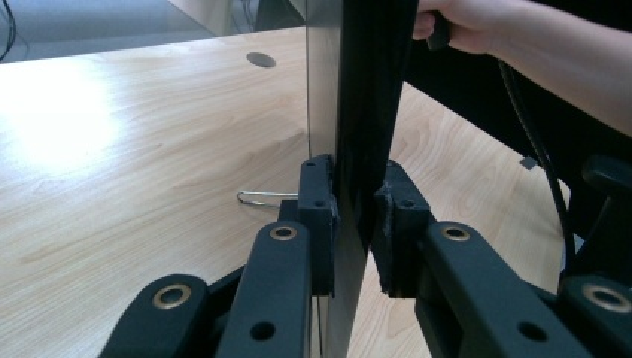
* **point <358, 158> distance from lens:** 0.083 meters
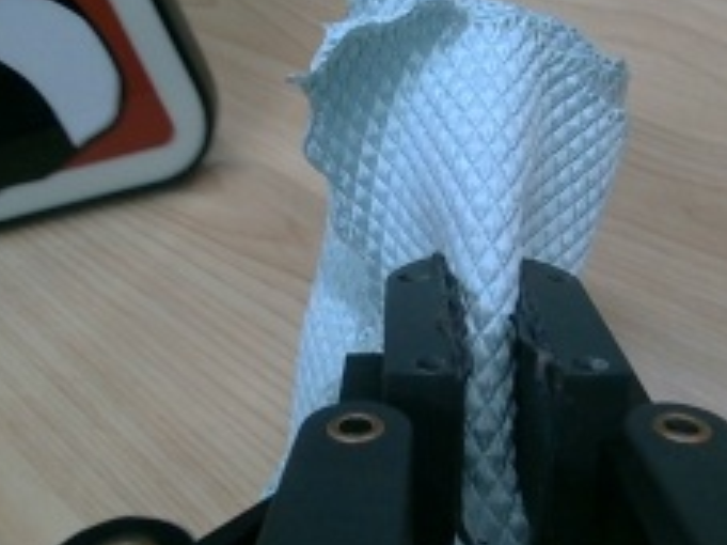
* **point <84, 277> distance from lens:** 0.220 meters
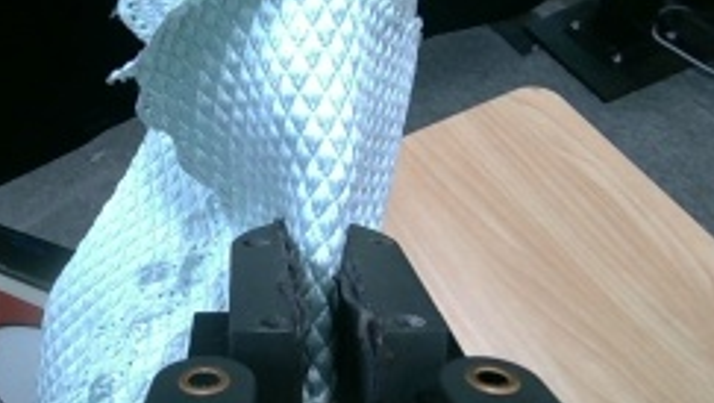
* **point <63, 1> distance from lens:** 1.045 meters
